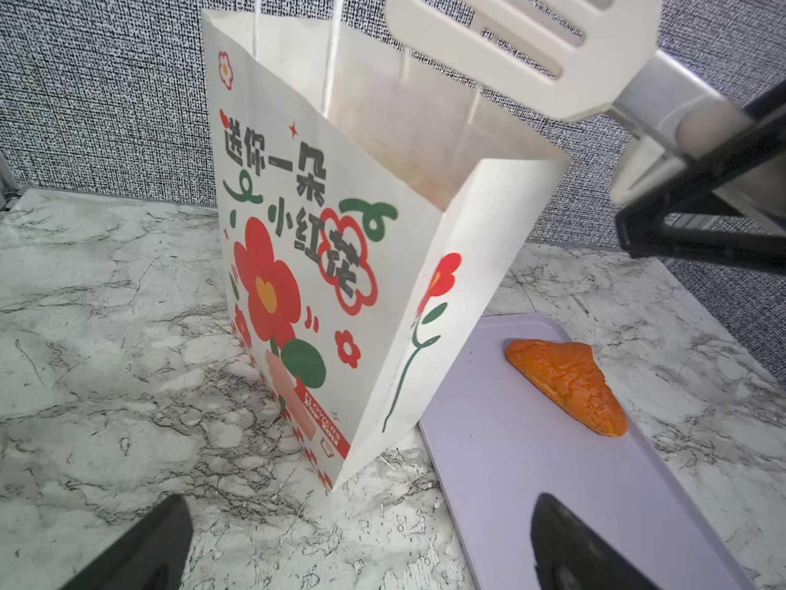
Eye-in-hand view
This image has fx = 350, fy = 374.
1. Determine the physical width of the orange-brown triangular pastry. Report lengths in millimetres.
66
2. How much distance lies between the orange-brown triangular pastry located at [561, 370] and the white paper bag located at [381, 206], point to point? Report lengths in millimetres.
356
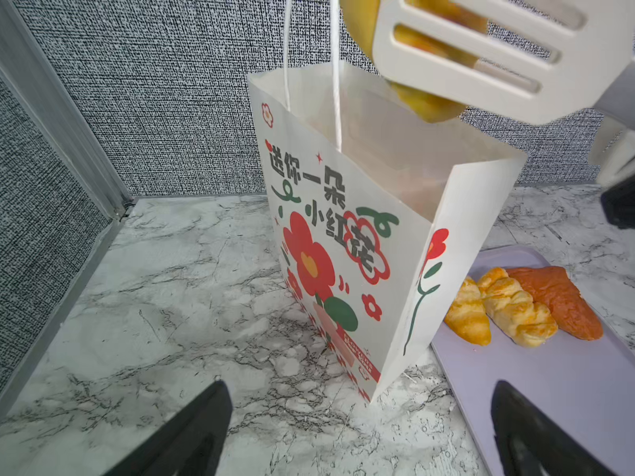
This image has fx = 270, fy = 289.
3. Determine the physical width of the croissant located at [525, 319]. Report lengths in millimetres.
60
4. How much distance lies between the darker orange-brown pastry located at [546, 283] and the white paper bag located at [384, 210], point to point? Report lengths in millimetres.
369
